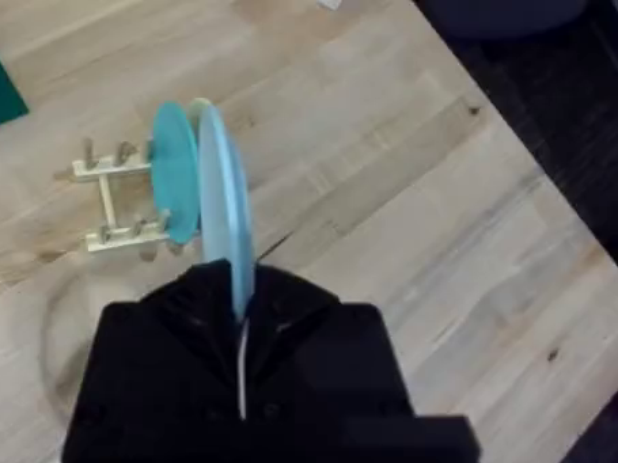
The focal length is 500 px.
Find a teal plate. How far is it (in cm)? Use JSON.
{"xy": [173, 173], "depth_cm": 40.3}
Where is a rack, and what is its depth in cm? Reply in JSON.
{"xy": [110, 200], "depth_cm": 44.4}
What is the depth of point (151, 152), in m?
0.449
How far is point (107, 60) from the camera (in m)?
0.485
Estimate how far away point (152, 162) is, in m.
0.449
